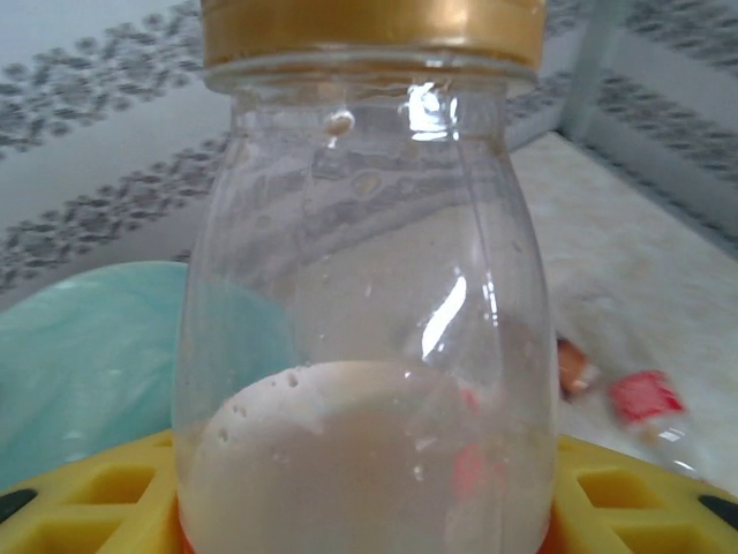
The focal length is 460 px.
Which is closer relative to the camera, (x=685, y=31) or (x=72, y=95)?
(x=72, y=95)

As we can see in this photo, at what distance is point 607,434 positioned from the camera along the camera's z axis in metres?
0.506

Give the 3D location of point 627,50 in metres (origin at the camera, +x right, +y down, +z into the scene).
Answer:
(0.405, -0.350, 0.681)

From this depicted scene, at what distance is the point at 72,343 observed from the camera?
1.148 feet

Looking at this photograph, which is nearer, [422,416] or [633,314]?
[422,416]

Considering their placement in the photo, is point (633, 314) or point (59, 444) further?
point (633, 314)

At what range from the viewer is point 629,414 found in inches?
18.77

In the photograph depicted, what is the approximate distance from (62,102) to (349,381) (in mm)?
469

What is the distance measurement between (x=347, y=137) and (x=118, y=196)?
504 millimetres

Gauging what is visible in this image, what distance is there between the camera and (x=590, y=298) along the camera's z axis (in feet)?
1.997

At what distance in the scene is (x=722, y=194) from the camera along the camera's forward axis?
66.4 centimetres

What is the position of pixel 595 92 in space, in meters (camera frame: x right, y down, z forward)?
(0.398, -0.319, 0.763)

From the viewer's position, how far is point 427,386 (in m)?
0.062

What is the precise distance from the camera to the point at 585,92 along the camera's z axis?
0.768 meters

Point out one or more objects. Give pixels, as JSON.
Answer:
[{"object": "gold-capped bottle", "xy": [362, 289]}]

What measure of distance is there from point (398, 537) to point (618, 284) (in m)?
0.659

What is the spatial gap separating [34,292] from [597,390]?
2.191ft

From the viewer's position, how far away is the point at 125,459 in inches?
2.81
